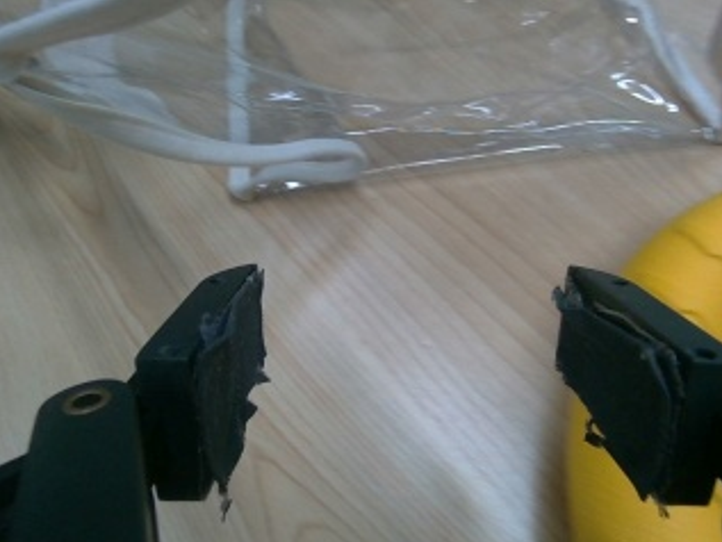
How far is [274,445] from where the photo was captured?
175mm

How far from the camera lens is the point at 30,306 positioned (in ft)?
0.704

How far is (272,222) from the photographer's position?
23.0cm

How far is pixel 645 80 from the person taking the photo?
264mm

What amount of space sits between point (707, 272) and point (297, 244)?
0.154 meters

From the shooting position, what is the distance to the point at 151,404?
0.068m

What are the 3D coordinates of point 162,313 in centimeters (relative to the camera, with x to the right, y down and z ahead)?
(-8.3, 1.8, 20.8)

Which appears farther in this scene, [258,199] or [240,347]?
[258,199]

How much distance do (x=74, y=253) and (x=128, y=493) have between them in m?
0.209

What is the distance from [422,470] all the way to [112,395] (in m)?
0.125

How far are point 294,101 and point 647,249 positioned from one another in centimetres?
19.1

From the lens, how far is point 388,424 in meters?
0.176

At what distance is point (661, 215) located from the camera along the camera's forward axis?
0.714ft

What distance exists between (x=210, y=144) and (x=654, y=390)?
0.476ft

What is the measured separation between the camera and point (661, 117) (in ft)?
0.820

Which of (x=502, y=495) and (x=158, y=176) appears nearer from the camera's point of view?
(x=502, y=495)

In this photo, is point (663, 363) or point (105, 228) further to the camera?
point (105, 228)

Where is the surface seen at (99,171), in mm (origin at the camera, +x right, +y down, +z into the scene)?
(-135, -51, 257)

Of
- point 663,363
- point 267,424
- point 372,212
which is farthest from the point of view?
point 372,212

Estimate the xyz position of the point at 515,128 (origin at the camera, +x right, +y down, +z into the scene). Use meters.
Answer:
(0.079, -0.073, 0.252)

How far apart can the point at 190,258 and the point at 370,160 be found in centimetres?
9.7

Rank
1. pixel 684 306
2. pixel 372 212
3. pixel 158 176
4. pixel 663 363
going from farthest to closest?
pixel 158 176
pixel 372 212
pixel 684 306
pixel 663 363

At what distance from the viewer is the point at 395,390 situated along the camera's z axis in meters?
0.183
